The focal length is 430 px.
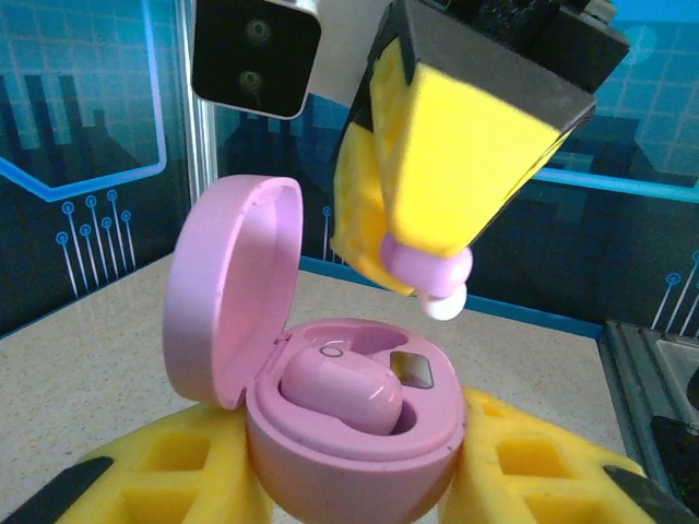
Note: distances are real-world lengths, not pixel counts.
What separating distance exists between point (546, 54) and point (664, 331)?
0.667 meters

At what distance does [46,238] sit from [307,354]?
0.645 m

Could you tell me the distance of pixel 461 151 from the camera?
87mm

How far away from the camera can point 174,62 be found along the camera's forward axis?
705mm

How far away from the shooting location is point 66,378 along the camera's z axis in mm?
461

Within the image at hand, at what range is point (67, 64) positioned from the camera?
1.797 ft

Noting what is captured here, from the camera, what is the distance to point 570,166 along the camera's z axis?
0.591 meters

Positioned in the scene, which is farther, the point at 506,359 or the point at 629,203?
the point at 629,203

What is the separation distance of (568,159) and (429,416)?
619mm

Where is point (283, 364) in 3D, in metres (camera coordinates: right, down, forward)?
(-0.012, 0.019, 0.077)

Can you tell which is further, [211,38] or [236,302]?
[211,38]

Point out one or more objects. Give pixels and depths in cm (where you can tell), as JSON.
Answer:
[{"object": "lid", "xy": [223, 294]}, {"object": "pink charging case", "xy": [362, 453], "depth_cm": 5.9}]

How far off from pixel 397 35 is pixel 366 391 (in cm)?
8.9

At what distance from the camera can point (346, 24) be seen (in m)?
0.147

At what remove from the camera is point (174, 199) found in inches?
30.52

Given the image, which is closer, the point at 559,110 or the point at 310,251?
the point at 559,110

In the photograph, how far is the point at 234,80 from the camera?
0.494ft

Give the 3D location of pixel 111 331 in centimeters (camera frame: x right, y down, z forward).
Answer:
(-30.6, 9.0, 54.5)
